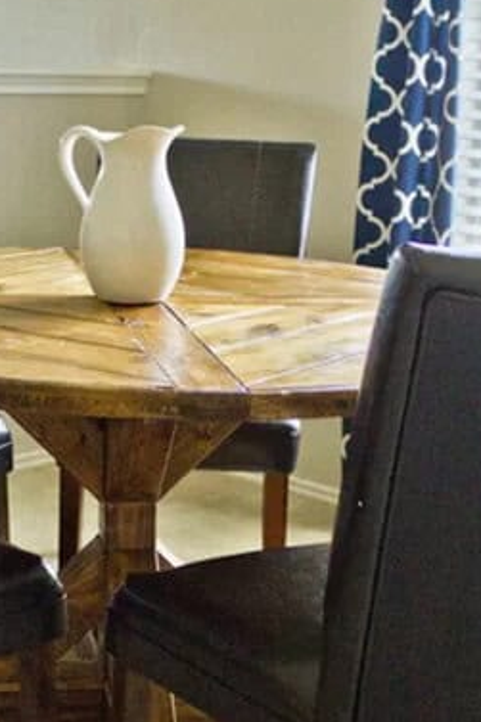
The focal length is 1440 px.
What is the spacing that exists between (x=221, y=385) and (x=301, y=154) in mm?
1473

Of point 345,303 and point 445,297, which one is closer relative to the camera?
point 445,297

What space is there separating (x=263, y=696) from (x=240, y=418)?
1.04ft

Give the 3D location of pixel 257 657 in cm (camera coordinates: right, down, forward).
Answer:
(2, 33, 161)

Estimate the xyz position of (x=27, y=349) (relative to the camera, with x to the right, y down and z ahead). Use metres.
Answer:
(-0.27, -0.01, 1.85)

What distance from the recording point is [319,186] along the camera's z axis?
12.2 feet

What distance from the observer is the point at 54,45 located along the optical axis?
14.0 feet

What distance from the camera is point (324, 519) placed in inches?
142

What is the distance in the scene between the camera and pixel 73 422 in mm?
2077

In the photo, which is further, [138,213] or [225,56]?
[225,56]

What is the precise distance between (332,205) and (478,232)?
1.27 ft

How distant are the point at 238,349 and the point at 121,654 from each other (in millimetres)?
425

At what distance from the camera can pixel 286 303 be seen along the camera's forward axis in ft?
7.46

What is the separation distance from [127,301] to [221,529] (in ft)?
4.30

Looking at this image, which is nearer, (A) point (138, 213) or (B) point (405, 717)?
(B) point (405, 717)

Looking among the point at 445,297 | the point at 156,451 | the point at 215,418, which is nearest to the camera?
the point at 445,297

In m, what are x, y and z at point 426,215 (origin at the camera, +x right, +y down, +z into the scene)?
(0.42, -0.33, 3.37)

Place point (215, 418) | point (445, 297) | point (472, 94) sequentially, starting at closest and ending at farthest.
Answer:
1. point (445, 297)
2. point (215, 418)
3. point (472, 94)

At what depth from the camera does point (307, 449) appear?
3814 mm

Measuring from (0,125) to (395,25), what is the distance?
3.56 ft

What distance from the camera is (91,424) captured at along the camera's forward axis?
2057 mm

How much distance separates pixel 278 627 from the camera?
1.67 m

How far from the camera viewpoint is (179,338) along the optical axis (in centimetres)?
197
